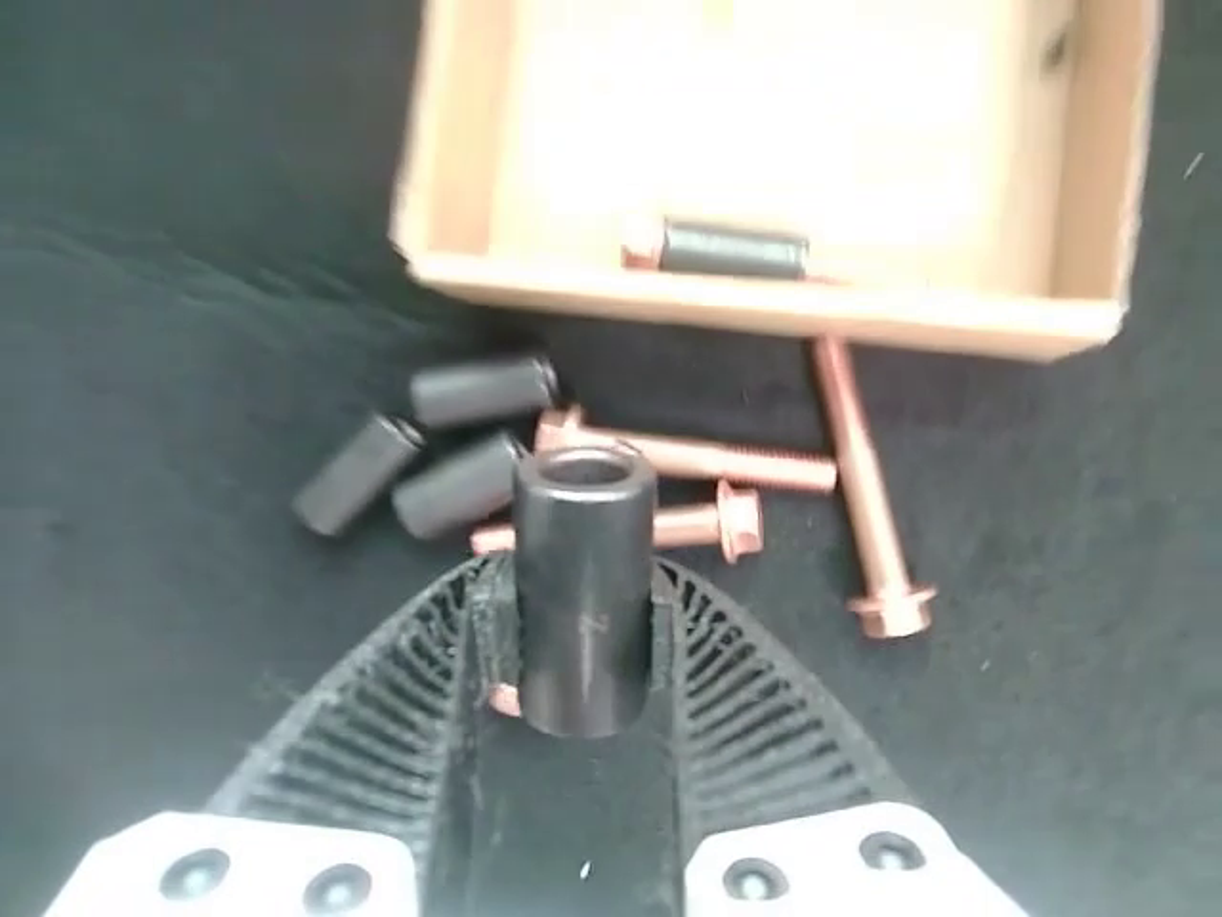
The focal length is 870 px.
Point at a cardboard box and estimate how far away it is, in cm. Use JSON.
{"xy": [951, 144], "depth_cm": 22.5}
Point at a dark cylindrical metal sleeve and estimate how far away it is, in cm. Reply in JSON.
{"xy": [583, 501], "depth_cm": 11.1}
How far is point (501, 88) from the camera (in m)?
0.243
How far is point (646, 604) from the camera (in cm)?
12.2
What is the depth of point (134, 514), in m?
0.276
